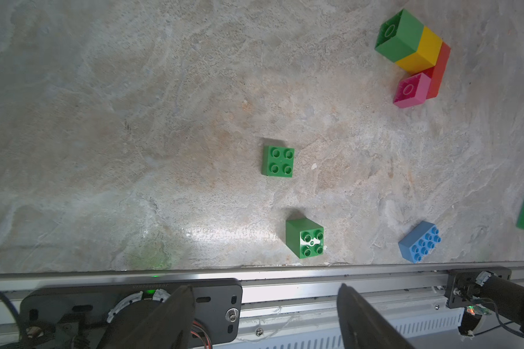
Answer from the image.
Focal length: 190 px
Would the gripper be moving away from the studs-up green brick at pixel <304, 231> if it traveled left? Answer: Yes
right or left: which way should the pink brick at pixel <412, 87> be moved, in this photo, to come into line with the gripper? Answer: Left
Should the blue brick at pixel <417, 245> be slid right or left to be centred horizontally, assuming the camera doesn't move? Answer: Left
